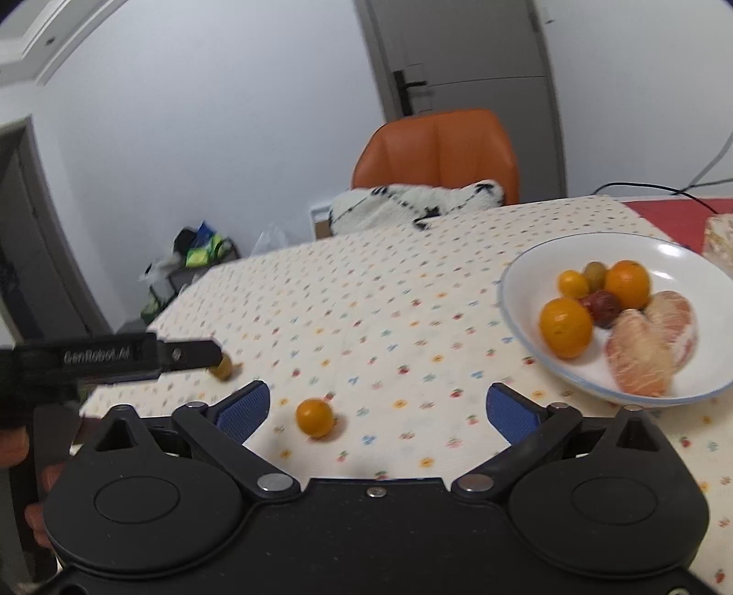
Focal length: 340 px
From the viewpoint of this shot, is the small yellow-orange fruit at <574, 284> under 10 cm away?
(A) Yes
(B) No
B
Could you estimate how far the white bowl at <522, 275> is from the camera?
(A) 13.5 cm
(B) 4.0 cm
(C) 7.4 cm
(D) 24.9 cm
D
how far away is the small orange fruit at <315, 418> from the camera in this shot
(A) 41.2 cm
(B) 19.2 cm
B
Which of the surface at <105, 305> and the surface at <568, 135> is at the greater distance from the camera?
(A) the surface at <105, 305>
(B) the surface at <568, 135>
A
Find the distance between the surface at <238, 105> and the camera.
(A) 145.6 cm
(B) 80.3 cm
A
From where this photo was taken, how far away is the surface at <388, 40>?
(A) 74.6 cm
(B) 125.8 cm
B
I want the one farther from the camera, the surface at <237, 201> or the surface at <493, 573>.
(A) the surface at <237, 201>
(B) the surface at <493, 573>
A
